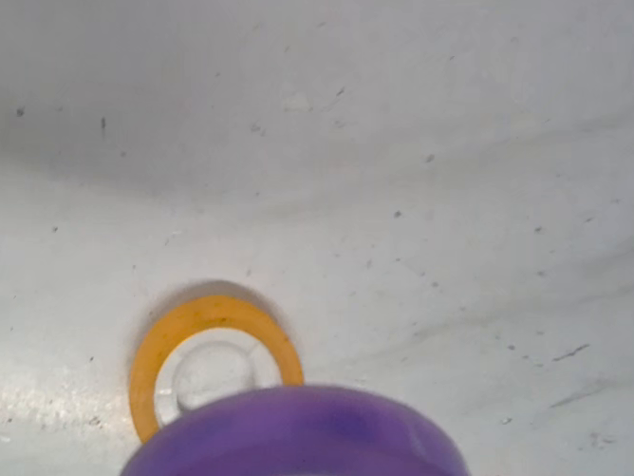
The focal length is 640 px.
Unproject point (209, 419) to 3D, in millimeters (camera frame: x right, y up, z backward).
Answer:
(-14, -21, -82)

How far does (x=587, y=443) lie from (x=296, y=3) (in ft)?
0.571

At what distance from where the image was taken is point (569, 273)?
24.2 centimetres

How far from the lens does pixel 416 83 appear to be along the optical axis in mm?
207

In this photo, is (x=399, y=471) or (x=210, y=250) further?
(x=210, y=250)

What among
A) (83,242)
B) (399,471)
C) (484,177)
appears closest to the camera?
(399,471)

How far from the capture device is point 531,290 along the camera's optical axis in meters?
0.238

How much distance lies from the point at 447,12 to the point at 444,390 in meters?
0.114

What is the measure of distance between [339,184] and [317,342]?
0.047m

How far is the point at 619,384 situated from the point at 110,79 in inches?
7.79

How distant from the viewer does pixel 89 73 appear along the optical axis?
0.169m

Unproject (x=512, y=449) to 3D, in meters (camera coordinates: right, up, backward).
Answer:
(0.060, -0.065, -0.249)

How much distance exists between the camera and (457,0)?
206mm

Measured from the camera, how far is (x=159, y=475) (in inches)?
3.12

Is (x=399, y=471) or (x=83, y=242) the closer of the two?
(x=399, y=471)

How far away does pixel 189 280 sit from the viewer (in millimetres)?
193

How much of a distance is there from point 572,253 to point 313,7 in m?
0.116

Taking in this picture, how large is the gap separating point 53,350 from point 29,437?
27 millimetres

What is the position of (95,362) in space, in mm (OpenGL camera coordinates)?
(-67, -36, -188)

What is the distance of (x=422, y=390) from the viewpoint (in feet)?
0.759

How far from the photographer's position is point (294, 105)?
0.194 meters

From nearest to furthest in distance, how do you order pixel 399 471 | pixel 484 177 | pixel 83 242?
pixel 399 471 → pixel 83 242 → pixel 484 177
